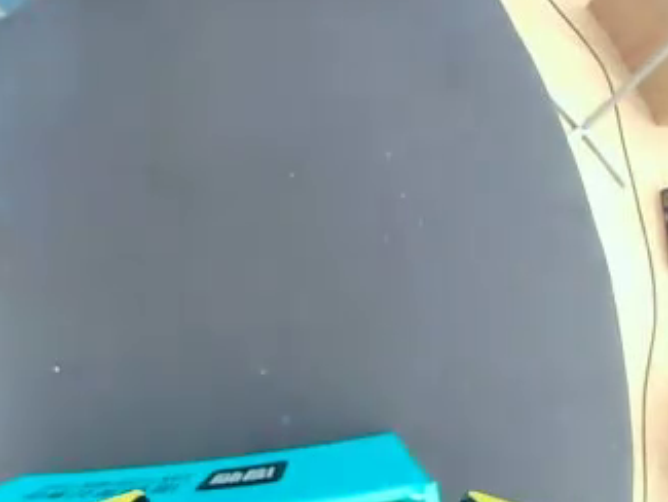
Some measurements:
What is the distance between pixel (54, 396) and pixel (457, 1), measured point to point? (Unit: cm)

58.5 cm

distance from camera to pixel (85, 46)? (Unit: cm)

41.8 cm

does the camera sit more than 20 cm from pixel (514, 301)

yes

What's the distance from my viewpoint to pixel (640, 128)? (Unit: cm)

125.7 cm

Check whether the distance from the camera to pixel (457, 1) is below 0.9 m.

yes

